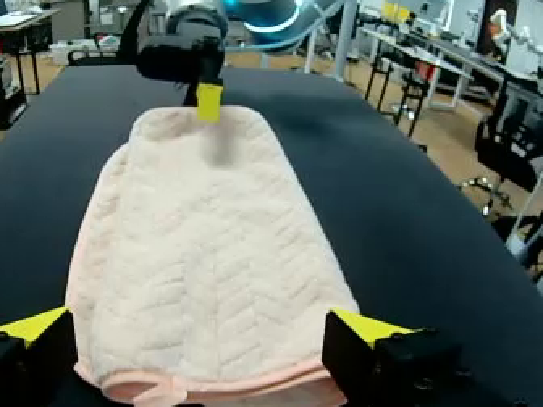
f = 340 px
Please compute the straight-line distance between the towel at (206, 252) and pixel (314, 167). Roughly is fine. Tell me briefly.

About 9 inches.

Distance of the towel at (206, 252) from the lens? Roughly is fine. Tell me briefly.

Roughly 10 inches from the viewpoint.

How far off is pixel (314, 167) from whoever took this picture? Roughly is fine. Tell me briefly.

Maybe 18 inches.

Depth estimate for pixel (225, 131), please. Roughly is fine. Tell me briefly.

Depth: 15 inches.

